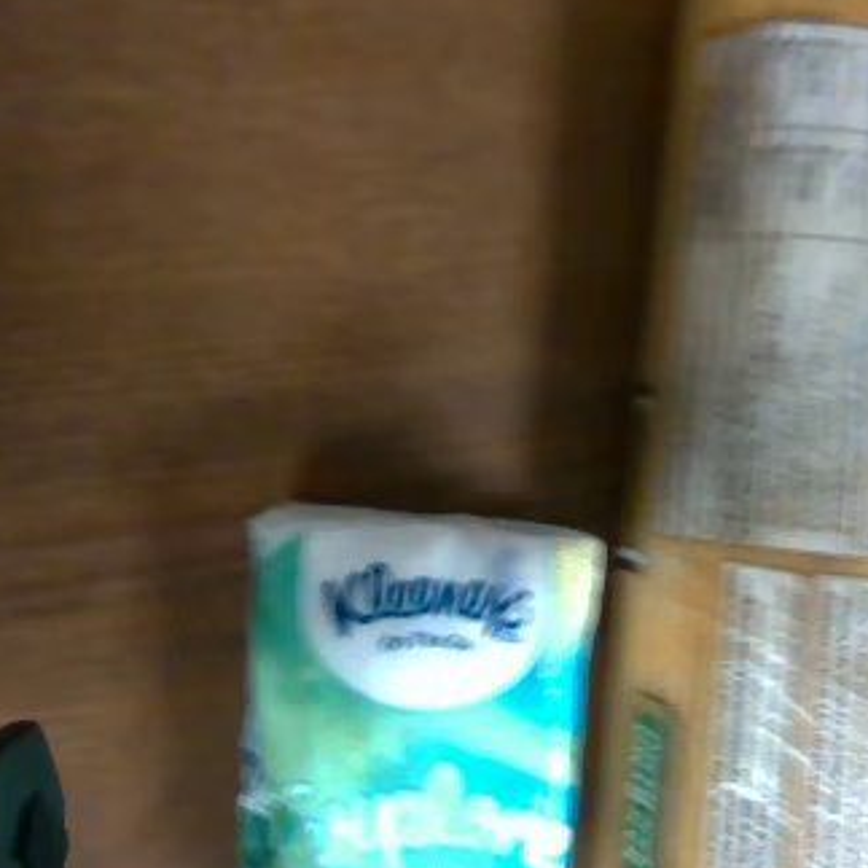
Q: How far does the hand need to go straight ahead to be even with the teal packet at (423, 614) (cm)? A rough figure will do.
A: ~3 cm
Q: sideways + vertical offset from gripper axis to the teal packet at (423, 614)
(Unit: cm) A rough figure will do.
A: 1 cm left, 0 cm up
